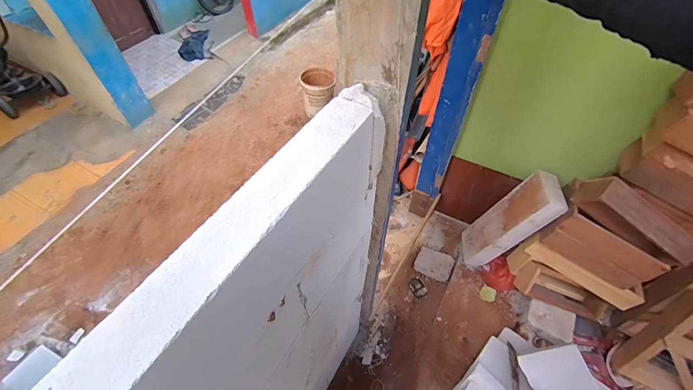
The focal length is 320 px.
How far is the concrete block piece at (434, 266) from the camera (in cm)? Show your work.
Edge pixels: (416, 257), (452, 271)
Real size ≈ 22.3 cm
Size in the image = √((452 − 416)² + (271 − 257)²) = 39 px
Depth = focal length × real size / size in the image = 320 × 22.3 / 39 = 183.0 cm
